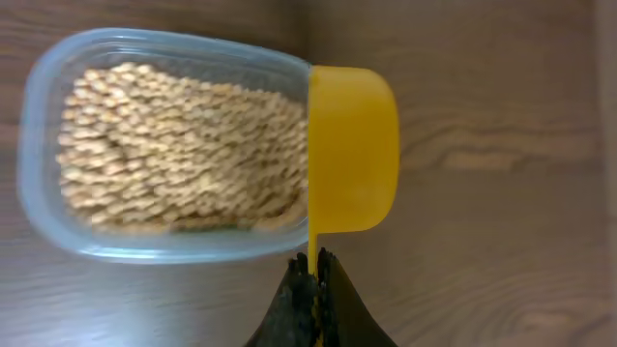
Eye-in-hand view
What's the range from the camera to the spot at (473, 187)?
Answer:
Roughly 33.6 centimeters.
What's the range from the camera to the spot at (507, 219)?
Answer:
Roughly 35.2 centimeters.
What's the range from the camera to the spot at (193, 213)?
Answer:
Roughly 18.4 centimeters.
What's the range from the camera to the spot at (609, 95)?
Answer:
Roughly 44.1 centimeters.
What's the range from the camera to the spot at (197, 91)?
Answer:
Roughly 19.2 centimeters.
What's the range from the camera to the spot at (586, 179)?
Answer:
Roughly 40.9 centimeters.
